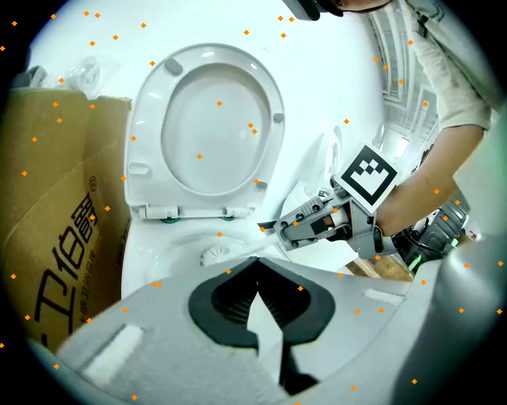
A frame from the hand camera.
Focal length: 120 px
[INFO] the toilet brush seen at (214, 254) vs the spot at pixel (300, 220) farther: toilet brush seen at (214, 254)
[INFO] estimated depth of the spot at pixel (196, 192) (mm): 253
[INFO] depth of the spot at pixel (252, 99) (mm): 239
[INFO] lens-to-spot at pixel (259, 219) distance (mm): 918
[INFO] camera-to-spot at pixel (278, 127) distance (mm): 296
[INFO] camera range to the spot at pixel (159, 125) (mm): 158
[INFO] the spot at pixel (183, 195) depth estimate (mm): 251
